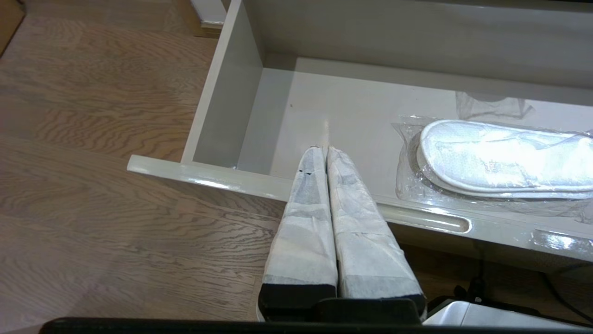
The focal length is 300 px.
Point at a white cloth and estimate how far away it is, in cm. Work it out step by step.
Location: (487, 160)
Edge pixels: (502, 196), (510, 127)
Apparent span = √((510 − 502)² + (196 − 127)²) = 69 px
Real span ≈ 11.2 cm
Depth = focal length × real span / apparent span = 300 × 11.2 / 69 = 48.7 cm
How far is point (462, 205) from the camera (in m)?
0.476
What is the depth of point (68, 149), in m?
1.070
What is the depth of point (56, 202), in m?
1.029
